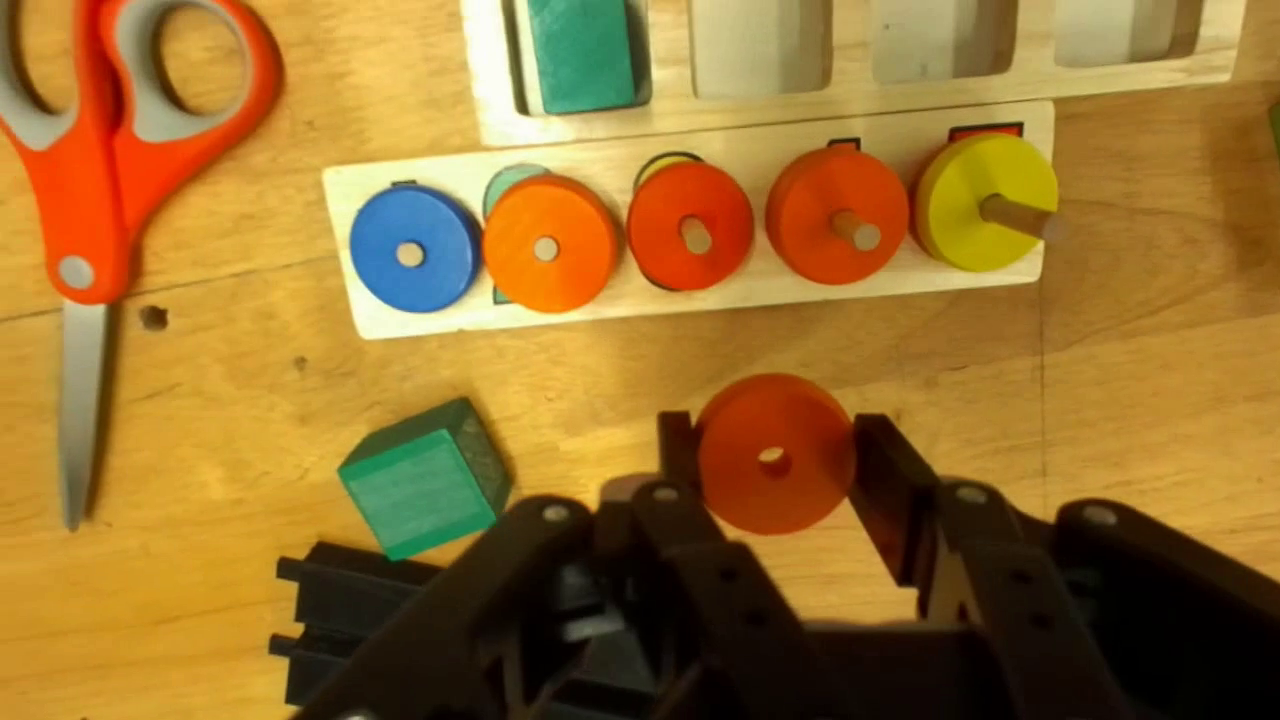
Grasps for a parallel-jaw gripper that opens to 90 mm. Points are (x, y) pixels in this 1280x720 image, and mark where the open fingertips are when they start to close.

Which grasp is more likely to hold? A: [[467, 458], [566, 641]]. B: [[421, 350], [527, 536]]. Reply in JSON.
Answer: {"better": "B", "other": "finger_hits_object"}

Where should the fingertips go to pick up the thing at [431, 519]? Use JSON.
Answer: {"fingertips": [[365, 403], [483, 526]]}

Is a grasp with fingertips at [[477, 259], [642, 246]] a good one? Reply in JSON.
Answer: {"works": true}

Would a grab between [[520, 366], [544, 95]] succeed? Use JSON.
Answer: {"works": true}

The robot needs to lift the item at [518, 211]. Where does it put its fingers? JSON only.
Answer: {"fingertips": [[474, 171], [632, 303]]}

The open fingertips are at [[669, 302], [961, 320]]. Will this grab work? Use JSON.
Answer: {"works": false, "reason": "misses"}

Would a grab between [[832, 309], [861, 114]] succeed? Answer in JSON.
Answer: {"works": true}

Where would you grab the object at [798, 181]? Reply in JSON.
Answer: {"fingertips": [[613, 213], [916, 235]]}

